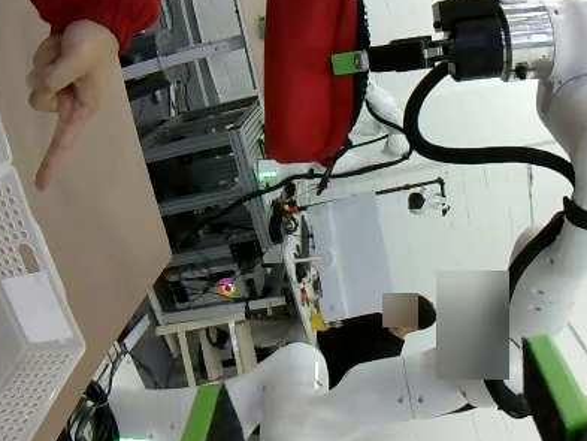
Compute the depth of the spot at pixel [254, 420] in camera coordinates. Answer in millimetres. 867 mm
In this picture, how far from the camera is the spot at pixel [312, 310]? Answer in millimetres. 2664 mm
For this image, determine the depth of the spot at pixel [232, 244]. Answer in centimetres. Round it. 277 cm
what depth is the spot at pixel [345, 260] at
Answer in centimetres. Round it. 261 cm
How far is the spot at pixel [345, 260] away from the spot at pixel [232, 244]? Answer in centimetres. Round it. 59 cm
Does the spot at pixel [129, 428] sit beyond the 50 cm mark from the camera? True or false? true
